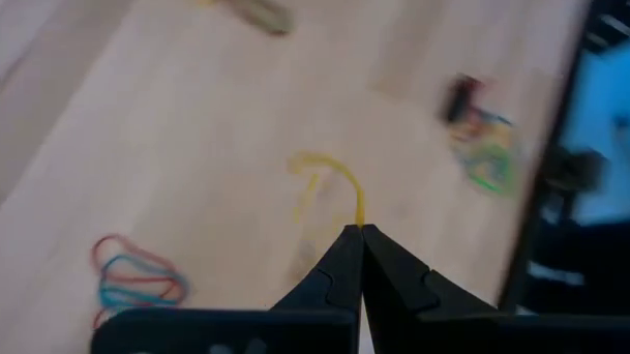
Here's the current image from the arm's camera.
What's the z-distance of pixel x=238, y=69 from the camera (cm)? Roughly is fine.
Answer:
Estimated at 33 centimeters.
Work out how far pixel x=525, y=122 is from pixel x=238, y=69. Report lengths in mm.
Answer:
They're about 347 millimeters apart.
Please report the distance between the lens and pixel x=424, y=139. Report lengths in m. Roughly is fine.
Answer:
It's about 0.37 meters away.
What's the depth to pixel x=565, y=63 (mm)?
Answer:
It's 440 millimeters away.
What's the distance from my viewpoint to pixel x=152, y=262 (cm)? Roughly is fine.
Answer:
Somewhere near 29 centimeters.
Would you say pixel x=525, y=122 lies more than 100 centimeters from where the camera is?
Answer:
no
